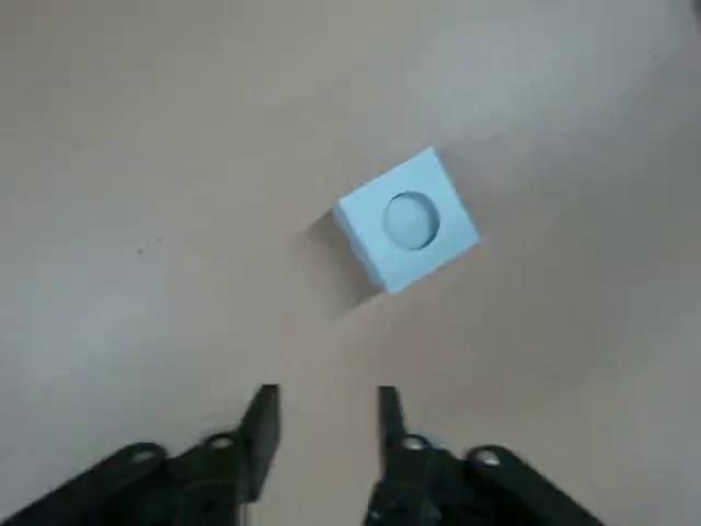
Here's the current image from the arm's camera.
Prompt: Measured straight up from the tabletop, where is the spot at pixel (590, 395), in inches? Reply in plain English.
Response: The spot at pixel (590, 395) is 0.0 inches above the tabletop.

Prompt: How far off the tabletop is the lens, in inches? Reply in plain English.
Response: The camera is 16.7 inches above the tabletop.

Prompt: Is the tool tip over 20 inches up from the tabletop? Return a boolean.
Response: False

